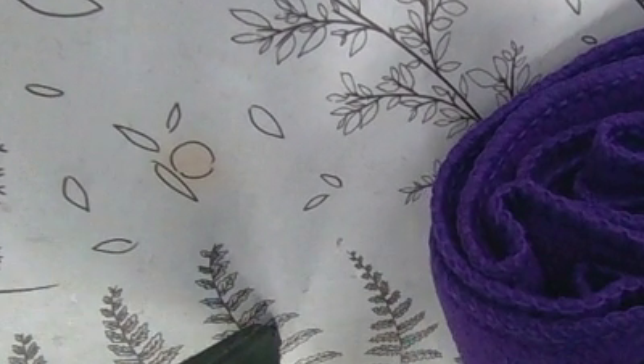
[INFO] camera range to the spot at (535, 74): 5.4 in.
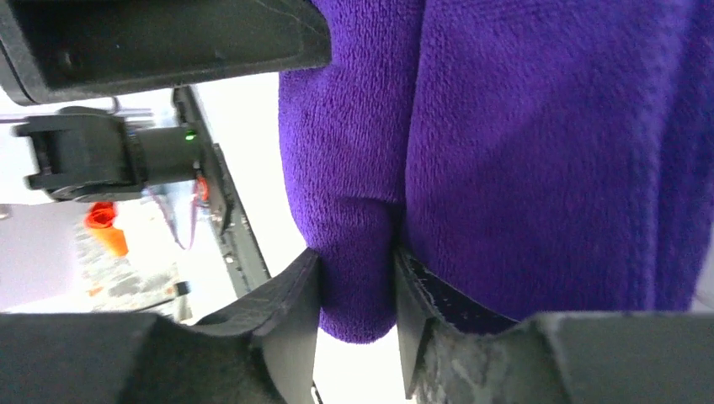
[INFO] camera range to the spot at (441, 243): 4.7 in.
